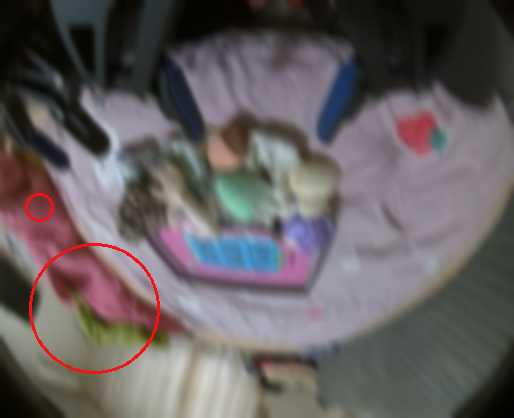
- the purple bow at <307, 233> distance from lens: 0.210 meters
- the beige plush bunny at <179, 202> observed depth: 0.194 meters
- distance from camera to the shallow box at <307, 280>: 0.359 meters
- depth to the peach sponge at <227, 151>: 0.169 meters
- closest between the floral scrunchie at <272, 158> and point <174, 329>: the floral scrunchie at <272, 158>
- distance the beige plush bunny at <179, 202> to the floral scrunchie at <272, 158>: 0.105 meters
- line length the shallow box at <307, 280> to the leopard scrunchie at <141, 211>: 0.321 meters
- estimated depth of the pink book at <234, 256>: 0.351 meters
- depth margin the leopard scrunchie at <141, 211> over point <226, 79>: 0.039 meters
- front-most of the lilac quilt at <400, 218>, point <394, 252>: the lilac quilt at <400, 218>
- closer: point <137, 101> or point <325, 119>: point <325, 119>
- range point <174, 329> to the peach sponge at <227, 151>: 1.196 meters
